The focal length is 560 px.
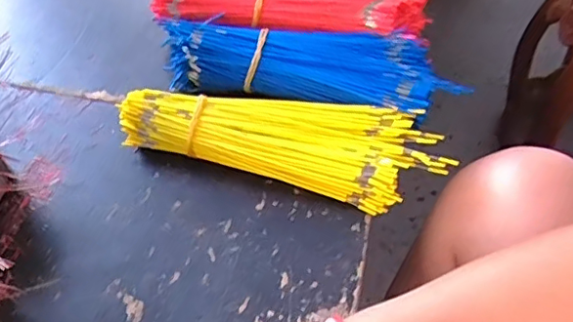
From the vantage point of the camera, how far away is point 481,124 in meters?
1.258

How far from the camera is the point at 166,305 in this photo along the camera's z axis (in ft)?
1.385

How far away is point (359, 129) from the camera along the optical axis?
485 mm

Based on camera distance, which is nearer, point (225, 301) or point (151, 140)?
point (225, 301)

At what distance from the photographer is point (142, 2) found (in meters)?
0.631

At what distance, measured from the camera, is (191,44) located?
52.2cm

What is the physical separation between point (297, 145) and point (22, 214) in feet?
0.809

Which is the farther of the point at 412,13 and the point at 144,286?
the point at 412,13

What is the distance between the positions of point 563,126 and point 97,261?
107.7cm

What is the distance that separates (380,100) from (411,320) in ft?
0.758

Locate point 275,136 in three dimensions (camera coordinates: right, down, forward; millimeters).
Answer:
(-11, -20, 479)

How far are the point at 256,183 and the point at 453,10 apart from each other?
113.7cm

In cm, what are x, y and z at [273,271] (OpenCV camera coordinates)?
(-1.1, 8.7, 43.5)

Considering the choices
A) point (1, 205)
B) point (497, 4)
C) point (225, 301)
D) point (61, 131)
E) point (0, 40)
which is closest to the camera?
point (225, 301)

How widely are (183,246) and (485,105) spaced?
3.210 feet

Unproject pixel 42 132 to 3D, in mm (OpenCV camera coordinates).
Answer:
(-233, -28, 520)

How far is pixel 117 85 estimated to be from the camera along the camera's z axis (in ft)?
1.831

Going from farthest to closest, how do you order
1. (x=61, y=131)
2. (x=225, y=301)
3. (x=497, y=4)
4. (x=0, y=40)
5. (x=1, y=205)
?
(x=497, y=4)
(x=0, y=40)
(x=61, y=131)
(x=1, y=205)
(x=225, y=301)

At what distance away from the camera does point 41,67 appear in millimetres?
574

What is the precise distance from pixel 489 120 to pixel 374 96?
2.760 feet

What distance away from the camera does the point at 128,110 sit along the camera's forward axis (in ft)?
1.589

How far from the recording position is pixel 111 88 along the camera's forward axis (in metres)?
0.559

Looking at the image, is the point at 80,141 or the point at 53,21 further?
the point at 53,21
